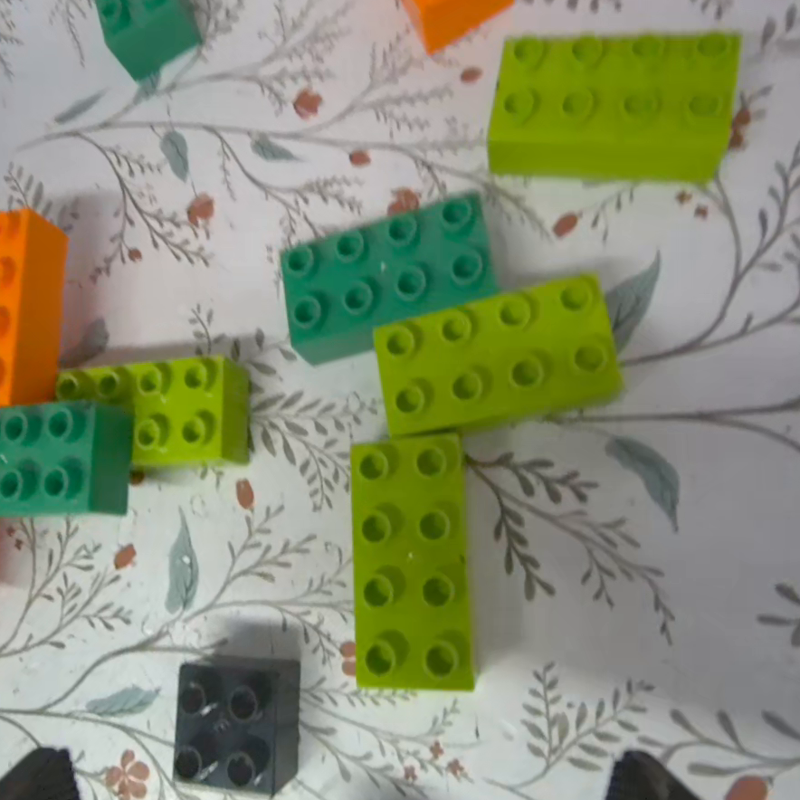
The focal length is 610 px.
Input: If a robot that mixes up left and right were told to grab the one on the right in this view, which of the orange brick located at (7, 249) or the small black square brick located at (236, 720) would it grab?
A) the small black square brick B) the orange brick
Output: B
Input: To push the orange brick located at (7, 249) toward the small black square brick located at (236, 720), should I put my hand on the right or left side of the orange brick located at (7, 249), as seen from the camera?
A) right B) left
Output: B
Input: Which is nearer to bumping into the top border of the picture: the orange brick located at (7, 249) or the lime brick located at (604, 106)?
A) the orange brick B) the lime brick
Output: B
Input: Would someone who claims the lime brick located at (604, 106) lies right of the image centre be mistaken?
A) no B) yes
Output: A
